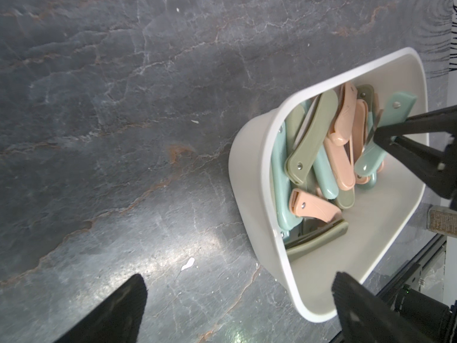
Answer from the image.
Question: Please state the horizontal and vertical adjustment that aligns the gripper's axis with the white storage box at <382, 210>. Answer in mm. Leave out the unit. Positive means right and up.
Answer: (168, -57)

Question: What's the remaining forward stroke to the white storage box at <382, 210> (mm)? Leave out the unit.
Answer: 124

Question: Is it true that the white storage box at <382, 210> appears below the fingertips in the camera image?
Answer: no

